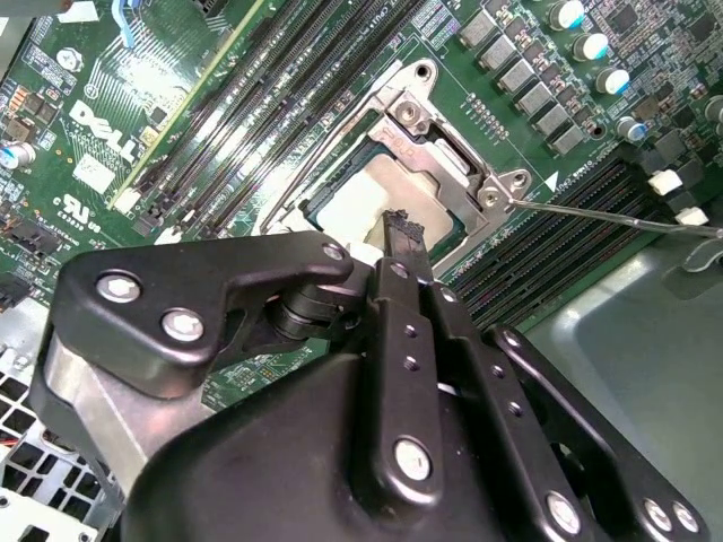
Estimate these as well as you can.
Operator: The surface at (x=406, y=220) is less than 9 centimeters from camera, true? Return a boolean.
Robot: False
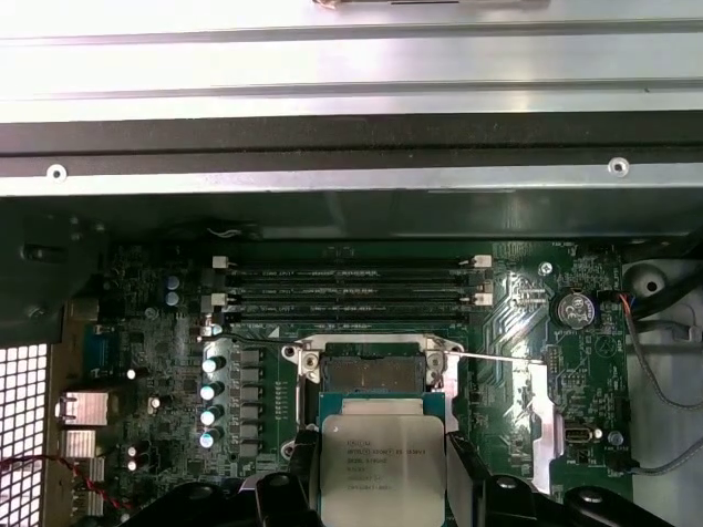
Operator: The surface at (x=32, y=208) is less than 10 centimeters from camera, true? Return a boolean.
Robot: False
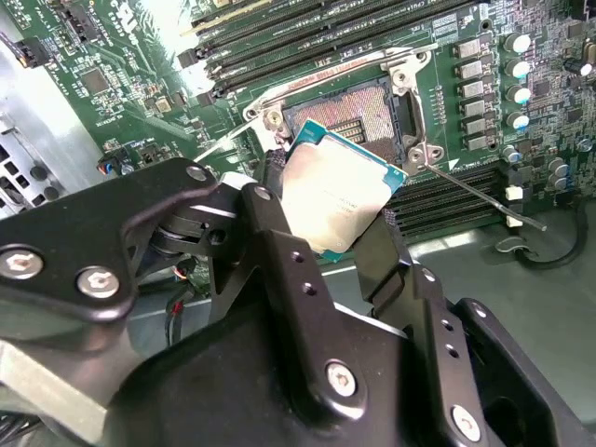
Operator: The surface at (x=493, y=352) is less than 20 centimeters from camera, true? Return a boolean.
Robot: True
